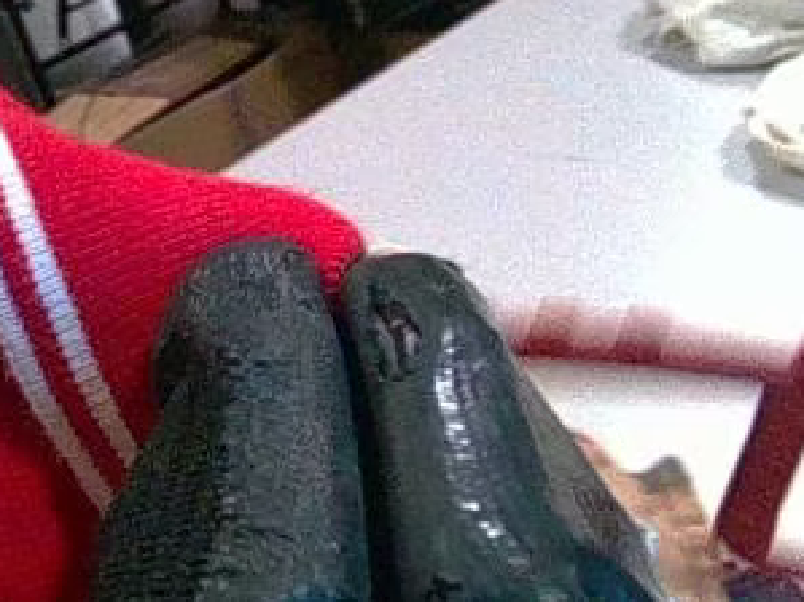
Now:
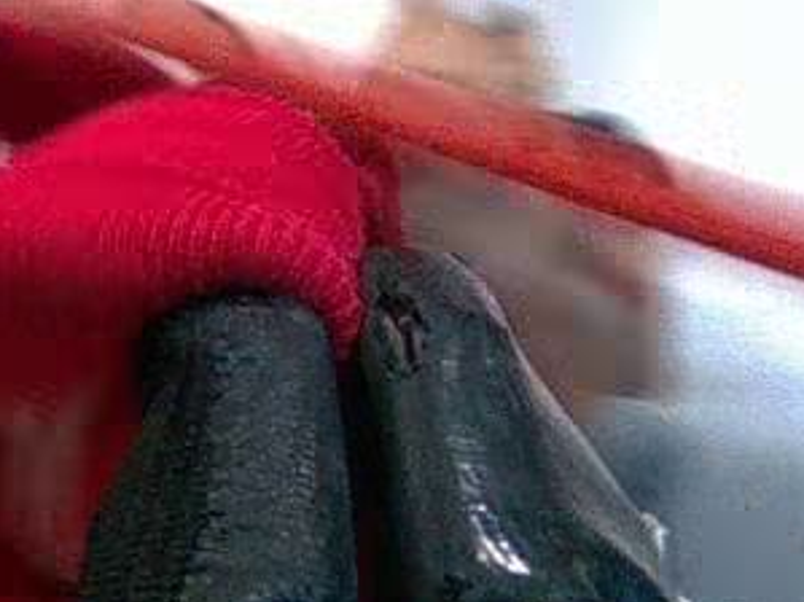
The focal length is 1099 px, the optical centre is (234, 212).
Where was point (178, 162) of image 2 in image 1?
moved
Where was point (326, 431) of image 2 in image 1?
on the gripper
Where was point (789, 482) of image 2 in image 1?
out of view
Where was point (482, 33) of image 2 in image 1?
[641, 484]
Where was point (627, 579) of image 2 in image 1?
on the gripper
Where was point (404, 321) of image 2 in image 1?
on the gripper
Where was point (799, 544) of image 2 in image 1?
out of view
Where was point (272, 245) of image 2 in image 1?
moved
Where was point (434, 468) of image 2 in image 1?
on the gripper
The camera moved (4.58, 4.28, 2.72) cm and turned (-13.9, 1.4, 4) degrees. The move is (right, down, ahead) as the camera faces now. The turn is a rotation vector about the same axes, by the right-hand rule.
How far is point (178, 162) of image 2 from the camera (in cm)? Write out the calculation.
Match in image 1: it moved, so can't triangulate
Estimated depth ≈ 8.2 cm
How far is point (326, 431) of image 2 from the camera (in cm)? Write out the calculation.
Match in image 1: it moves with the camera, so can't triangulate
Estimated depth ≈ 6.6 cm
